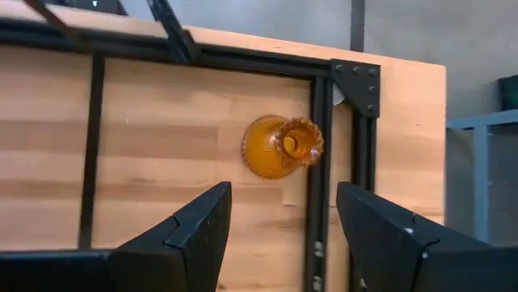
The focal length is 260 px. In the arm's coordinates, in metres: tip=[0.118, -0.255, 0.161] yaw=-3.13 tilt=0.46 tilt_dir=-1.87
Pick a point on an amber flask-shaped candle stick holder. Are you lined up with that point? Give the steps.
Amber flask-shaped candle stick holder: at (283, 142)
Going straight down, the gripper lands at: (249, 176)
Gap right in the picture: about 0.020 m
Gap up in the picture: about 0.030 m
Picture right, in the arm's axes = (cos(yaw), sin(yaw)) = (cos(-3.13), sin(-3.13)) = (-1.000, -0.012)
Picture up, in the arm's axes = (-sin(yaw), cos(yaw)) = (0.012, -1.000)
Move = gap right * picture right + gap up * picture up = 0.020 * (-1.000, -0.012) + 0.030 * (0.012, -1.000) = (-0.020, -0.030) m
Goal = tip + move = (0.118, -0.255) + (-0.020, -0.030) = (0.098, -0.285) m
Distance to move = sqrt((-0.020)^2 + (-0.030)^2) = 0.036 m
Lined up (within 0.02 m)? 0.036 >= 0.02, so no
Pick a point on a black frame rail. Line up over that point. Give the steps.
Black frame rail: at (176, 51)
Going straight down, the gripper lands at: (249, 176)
Gap right in the picture: about -0.073 m
Gap up in the picture: about 0.119 m
Picture right, in the arm's axes = (cos(yaw), sin(yaw)) = (cos(-3.13), sin(-3.13)) = (-1.000, -0.012)
Picture up, in the arm's axes = (-sin(yaw), cos(yaw)) = (0.012, -1.000)
Move = gap right * picture right + gap up * picture up = -0.073 * (-1.000, -0.012) + 0.119 * (0.012, -1.000) = (0.074, -0.118) m
Goal = tip + move = (0.118, -0.255) + (0.074, -0.118) = (0.192, -0.373) m
Distance to move = sqrt(0.074^2 + (-0.118)^2) = 0.139 m
Lined up to begin with (within 0.02 m)? 0.139 >= 0.02, so no
